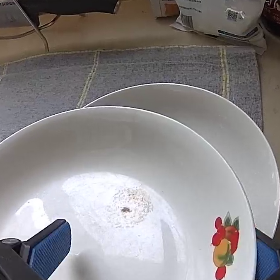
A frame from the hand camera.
Estimate depth: the knife at (32,6). Use millimeters. -> 333
How far are the plain white plate at (206,123) and the knife at (32,6) from each other? Use millimeters. -> 266
Which is the closer of the two, the grey mat at (64,78) or the fruit-print plate at (98,185)? -> fruit-print plate
From this vantage point, how far off is pixel (153,79)? Use millimeters. -> 309
Please tell me the depth of pixel (25,234) as seen from the camera. Use millimeters. -> 166
Any idea how far the grey mat at (64,78) is from the fruit-print plate at (98,185)? Use millimeters. -> 209
Distance between pixel (25,234) and pixel (153,79) please
Use millimeters. -> 201
